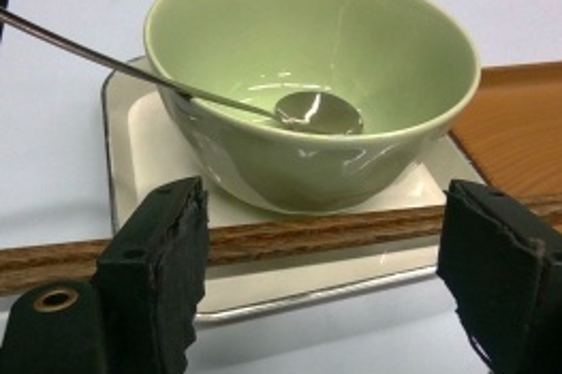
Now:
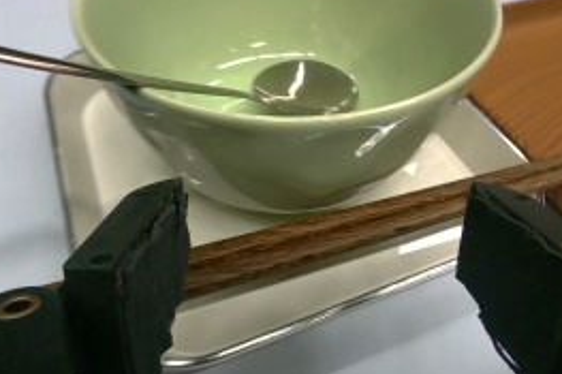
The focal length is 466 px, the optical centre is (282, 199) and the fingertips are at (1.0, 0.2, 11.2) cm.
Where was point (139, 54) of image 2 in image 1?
[190, 68]
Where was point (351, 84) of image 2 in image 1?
[358, 117]
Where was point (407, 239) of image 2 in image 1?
[385, 246]
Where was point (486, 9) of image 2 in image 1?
[469, 66]
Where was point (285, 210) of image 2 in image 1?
[288, 210]
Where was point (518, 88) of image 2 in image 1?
[500, 139]
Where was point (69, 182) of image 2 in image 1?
[114, 166]
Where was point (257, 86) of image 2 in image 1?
[279, 108]
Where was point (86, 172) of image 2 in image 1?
[127, 160]
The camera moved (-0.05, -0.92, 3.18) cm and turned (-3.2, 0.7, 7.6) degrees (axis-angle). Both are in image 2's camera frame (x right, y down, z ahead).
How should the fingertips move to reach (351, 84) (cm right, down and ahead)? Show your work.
In image 1: (358, 117)
Lens distortion: small
With the camera's turn undone = (358, 117) rotated by (3.2, -0.7, -7.6) degrees = (340, 81)
Disparity in x = 340 - 351 = -11 px
Pixels from centre = 340 - 282 = 58 px
Depth = (focal length * move right - pixels from centre * move ahead) / disparity = (466 * (-0.05) - 58 * 3.18) / (-11) = (-23.3 - 184.44) / (-11) = -207.74 / (-11) = 18.9 cm
Right of the camera = (x - centre x) * depth / focal length = (351 - 282) * 18.9 / 466 = 2.8 cm
Down from the camera = (y - centre y) * depth / focal length = (84 - 199) * 18.9 / 466 = -4.7 cm
From the fingertips = (right, down, depth) - fingertips = (2.8, -4.7, 18.9) - (1.0, 0.2, 11.2) = (1.8, -4.9, 7.7) cm
Between the fingers? no
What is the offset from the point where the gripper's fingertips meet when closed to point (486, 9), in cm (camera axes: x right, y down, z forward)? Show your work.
In image 1: (469, 66)
Lens distortion: small
With the camera's turn undone = (469, 66) rotated by (3.2, -0.7, -7.6) degrees = (445, 14)
Disparity in x = 445 - 486 = -41 px
Pixels from centre = 445 - 282 = 163 px
Depth = (focal length * move right - pixels from centre * move ahead) / disparity = (466 * (-0.05) - 163 * 3.18) / (-41) = (-23.3 - 518.34) / (-41) = -541.64 / (-41) = 13.2 cm
Right of the camera = (x - centre x) * depth / focal length = (486 - 282) * 13.2 / 466 = 5.8 cm
Down from the camera = (y - centre y) * depth / focal length = (9 - 199) * 13.2 / 466 = -5.4 cm
From the fingertips = (right, down, depth) - fingertips = (5.8, -5.4, 13.2) - (1.0, 0.2, 11.2) = (4.8, -5.6, 2.0) cm
Between the fingers? no
